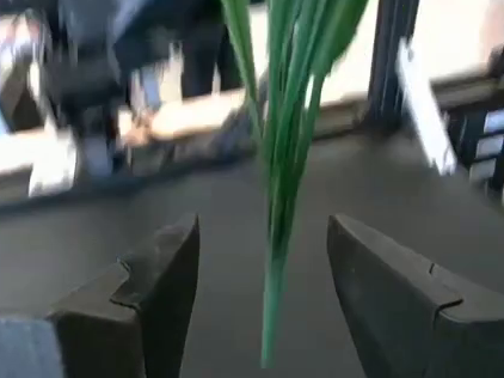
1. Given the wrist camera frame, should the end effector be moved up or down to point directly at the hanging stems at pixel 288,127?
Up.
